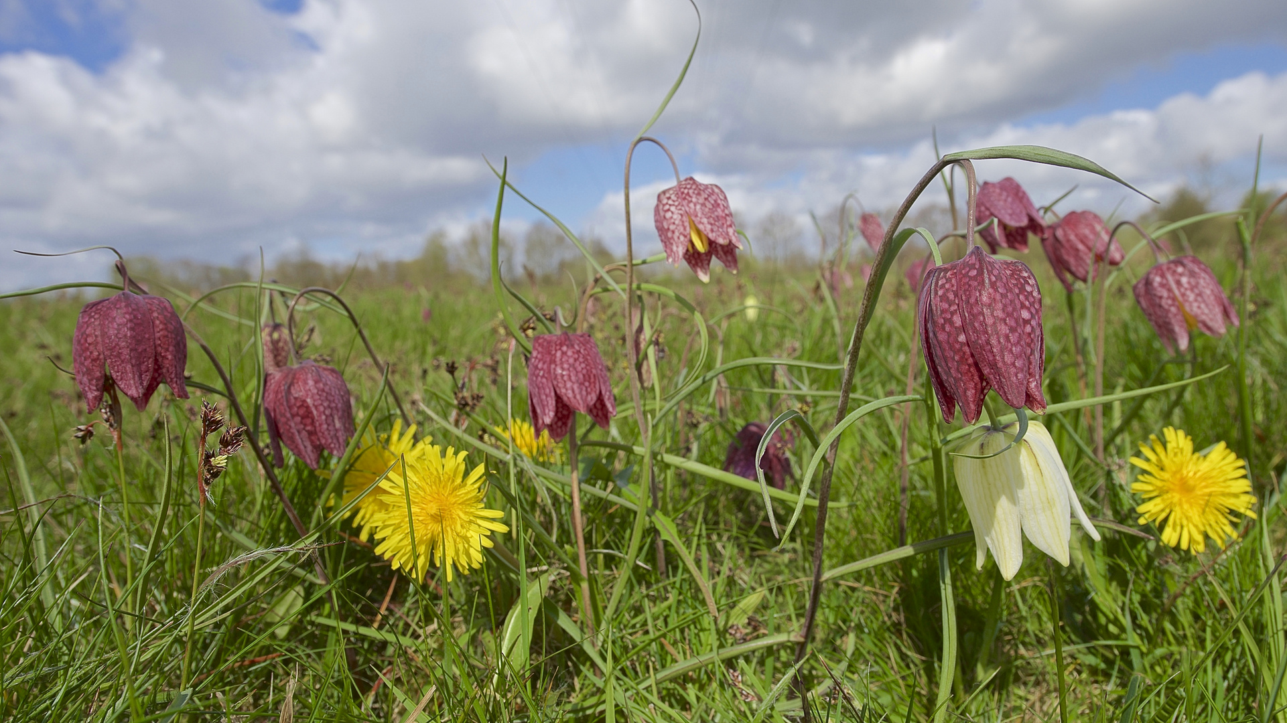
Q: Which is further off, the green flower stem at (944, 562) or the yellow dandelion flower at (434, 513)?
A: The yellow dandelion flower.
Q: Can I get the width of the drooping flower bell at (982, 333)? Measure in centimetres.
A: 2.5 centimetres.
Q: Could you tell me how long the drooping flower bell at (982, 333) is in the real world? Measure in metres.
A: 0.035 metres.
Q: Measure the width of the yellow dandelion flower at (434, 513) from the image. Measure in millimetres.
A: 40 millimetres.
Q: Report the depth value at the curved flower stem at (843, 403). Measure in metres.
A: 0.192 metres.
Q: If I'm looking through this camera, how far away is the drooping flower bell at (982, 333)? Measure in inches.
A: 6.6 inches.
